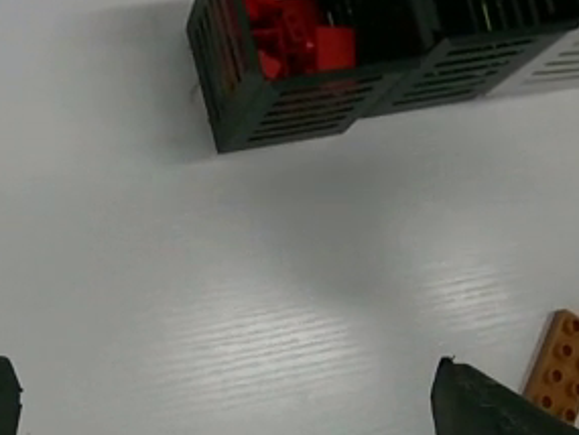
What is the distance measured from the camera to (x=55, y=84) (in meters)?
0.416

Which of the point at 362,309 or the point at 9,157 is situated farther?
the point at 362,309

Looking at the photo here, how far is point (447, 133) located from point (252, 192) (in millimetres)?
124

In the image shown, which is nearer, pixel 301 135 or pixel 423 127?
pixel 301 135

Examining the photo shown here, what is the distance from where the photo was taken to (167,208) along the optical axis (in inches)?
16.40

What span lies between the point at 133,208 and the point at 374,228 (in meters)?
0.133

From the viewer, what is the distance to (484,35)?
1.208 feet

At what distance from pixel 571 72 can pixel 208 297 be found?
244 millimetres

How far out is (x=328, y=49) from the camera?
0.389 meters

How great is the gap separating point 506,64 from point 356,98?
3.59 inches

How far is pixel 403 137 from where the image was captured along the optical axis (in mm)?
464

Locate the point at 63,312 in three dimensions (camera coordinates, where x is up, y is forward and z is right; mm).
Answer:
(-47, 390, -113)

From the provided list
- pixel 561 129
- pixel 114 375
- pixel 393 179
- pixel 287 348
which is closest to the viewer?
pixel 114 375

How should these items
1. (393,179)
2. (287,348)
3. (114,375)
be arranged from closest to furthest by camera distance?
(114,375) < (287,348) < (393,179)

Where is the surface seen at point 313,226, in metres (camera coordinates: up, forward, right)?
(-0.006, 0.436, 0.013)

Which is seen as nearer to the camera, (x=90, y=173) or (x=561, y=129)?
(x=90, y=173)

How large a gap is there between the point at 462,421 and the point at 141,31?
0.350 meters

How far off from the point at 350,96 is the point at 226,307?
124 millimetres

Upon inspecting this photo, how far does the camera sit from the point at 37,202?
1.310 feet

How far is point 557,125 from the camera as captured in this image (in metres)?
0.494

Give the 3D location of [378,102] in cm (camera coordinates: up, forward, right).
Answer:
(6.0, 43.1, 4.7)

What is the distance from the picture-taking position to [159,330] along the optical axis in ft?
1.316

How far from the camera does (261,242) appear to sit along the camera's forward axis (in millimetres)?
426
